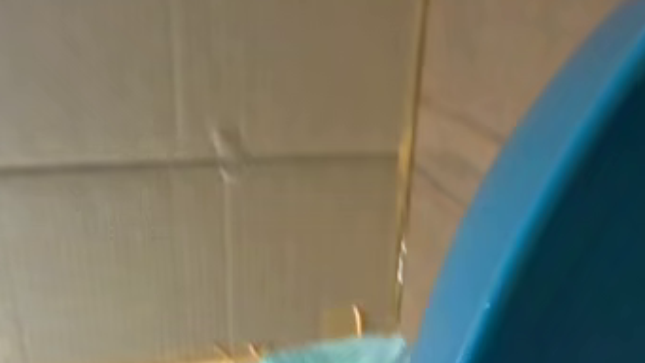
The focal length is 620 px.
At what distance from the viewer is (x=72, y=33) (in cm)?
50.5

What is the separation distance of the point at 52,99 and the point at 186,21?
121 millimetres

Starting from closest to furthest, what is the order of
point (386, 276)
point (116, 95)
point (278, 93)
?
point (116, 95), point (278, 93), point (386, 276)

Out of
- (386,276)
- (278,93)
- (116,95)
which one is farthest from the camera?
(386,276)

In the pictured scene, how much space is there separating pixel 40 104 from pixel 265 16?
19.2 cm

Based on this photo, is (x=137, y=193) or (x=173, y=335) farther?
(x=173, y=335)

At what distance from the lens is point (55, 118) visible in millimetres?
518

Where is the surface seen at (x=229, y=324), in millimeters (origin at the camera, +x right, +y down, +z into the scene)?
(-90, 143, 620)

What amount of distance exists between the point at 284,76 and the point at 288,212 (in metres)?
0.130

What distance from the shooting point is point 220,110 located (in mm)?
557

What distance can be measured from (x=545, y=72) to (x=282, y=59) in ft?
0.792

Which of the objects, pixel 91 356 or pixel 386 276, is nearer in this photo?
pixel 91 356

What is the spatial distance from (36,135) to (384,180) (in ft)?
1.016

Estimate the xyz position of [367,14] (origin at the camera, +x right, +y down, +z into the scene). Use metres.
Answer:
(0.043, -0.152, 0.572)

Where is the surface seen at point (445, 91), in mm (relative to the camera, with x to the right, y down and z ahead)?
(112, -80, 550)

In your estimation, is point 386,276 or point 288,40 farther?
point 386,276

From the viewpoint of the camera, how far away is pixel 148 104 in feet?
1.762

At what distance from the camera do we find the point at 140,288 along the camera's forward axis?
581 millimetres

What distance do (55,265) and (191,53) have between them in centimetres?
21.5

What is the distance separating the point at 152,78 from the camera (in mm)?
532

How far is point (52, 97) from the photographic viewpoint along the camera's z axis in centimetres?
51.4

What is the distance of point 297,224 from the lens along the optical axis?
61.1 cm

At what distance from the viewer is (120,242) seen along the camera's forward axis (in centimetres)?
56.2
